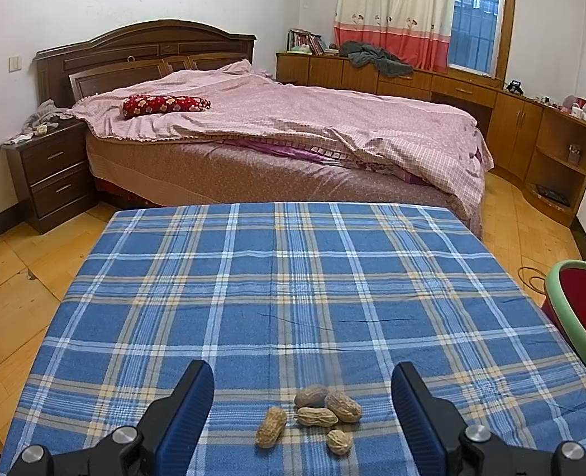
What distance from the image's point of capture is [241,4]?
2.67 meters

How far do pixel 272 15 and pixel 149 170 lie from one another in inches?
106.91

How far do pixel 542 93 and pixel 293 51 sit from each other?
103.53 inches

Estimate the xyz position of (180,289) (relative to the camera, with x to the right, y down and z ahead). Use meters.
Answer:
(-0.121, 0.053, 0.350)

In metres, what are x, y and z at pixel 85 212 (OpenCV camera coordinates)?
(-1.180, -0.175, 1.707)

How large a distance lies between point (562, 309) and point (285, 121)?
1.05m

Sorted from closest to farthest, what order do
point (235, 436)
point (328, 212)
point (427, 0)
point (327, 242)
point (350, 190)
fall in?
point (235, 436) → point (327, 242) → point (328, 212) → point (350, 190) → point (427, 0)

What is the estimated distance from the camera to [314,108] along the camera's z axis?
163.6cm

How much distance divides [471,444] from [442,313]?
0.958 feet

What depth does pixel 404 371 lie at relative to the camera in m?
0.10

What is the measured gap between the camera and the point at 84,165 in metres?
1.61

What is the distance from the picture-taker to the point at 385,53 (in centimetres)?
302.2

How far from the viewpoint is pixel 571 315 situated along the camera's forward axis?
11.45 inches

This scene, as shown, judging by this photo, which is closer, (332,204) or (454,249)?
(454,249)

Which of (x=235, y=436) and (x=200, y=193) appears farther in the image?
(x=200, y=193)

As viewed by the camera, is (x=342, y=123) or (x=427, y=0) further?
(x=427, y=0)

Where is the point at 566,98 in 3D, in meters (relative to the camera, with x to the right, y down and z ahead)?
(2.581, -1.457, 2.323)

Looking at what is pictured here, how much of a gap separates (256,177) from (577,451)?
3.708 feet

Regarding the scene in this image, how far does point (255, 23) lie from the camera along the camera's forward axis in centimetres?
293.4

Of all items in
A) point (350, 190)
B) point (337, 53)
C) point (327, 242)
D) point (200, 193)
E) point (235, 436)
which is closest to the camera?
point (235, 436)

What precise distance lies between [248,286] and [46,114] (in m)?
1.84

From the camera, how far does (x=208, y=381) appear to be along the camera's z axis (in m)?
0.11

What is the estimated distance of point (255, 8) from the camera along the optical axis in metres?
2.85
